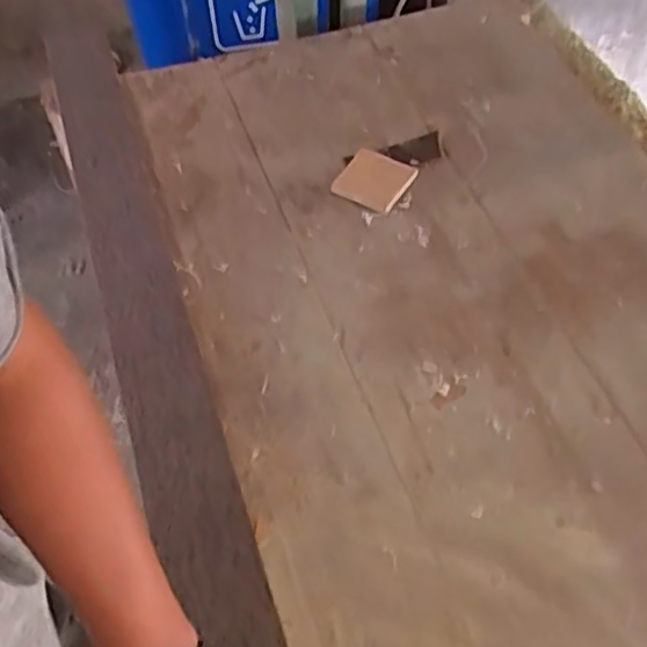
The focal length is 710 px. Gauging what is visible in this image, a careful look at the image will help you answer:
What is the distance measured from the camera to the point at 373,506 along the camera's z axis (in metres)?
0.560

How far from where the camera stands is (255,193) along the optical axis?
78.8cm

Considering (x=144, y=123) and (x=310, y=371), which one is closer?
(x=310, y=371)

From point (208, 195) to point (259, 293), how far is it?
0.553ft

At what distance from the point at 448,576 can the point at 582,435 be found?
0.581 feet

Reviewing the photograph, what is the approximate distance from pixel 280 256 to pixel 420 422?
225mm

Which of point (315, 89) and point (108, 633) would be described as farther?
point (315, 89)

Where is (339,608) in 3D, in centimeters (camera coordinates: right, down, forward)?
(1.1, 20.7, 50.6)

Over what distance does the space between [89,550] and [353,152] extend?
0.552m

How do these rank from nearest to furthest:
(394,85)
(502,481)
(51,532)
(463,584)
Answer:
(51,532) < (463,584) < (502,481) < (394,85)

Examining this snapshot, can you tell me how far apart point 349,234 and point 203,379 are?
0.750 ft

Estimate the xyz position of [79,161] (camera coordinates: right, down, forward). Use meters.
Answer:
(-0.270, -0.178, 0.793)

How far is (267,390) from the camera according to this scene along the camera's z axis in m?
0.623

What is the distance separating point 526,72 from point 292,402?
59.6cm

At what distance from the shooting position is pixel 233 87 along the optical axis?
2.944 feet

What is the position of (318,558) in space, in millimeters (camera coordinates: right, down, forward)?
(-4, 177, 526)

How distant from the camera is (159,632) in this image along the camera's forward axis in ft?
1.389

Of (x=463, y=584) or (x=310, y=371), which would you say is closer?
(x=463, y=584)

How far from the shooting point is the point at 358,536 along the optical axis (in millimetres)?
539

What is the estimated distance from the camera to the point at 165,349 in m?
0.638

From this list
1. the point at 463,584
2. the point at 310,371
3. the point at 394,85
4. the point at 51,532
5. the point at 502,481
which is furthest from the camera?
the point at 394,85

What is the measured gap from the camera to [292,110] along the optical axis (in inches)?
34.17

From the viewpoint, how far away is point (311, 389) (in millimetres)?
627
